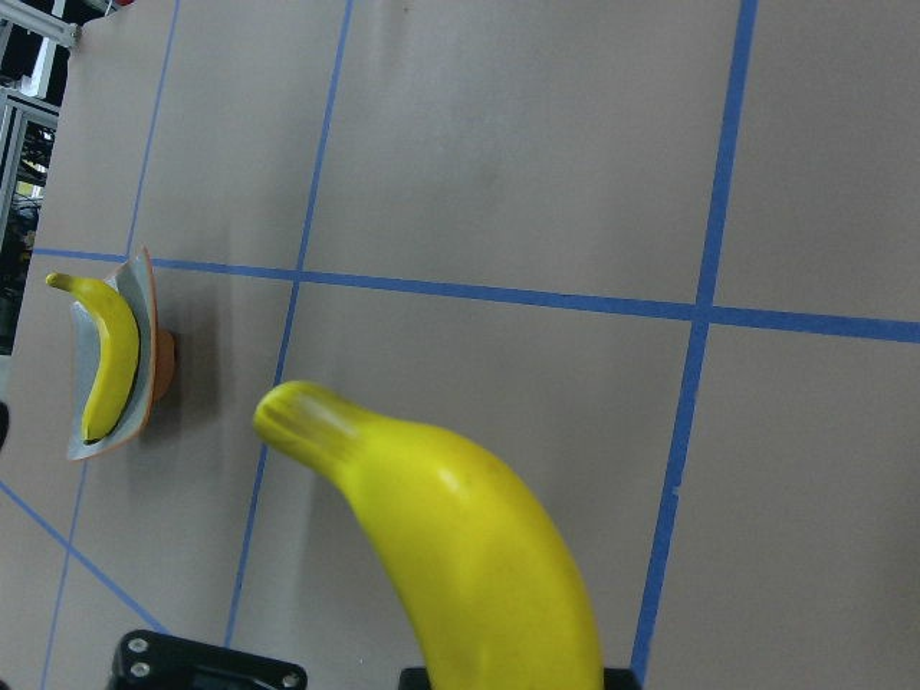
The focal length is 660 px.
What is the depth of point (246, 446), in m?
0.663
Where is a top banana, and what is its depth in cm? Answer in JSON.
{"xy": [480, 567], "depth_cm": 13.4}
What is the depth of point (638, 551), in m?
0.390
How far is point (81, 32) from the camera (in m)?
1.160
